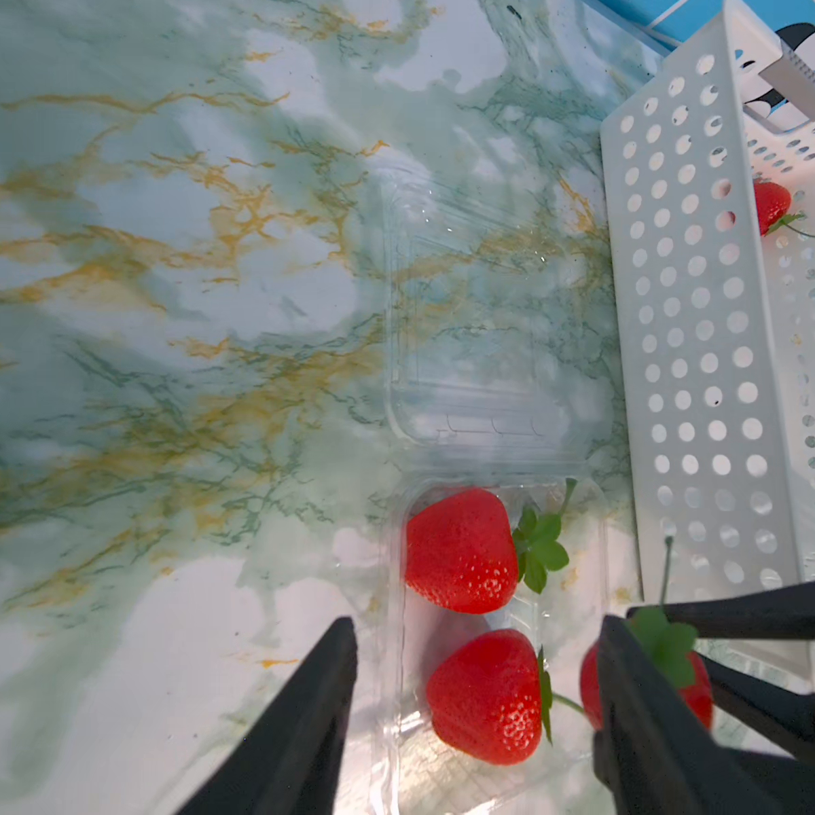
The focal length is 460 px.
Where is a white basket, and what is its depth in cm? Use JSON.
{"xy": [756, 324], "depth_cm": 19.8}
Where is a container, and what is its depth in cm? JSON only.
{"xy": [490, 428], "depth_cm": 20.5}
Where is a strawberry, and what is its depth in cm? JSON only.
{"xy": [490, 689], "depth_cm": 16.0}
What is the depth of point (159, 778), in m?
0.13
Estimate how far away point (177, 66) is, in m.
0.15
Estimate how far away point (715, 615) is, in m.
0.15
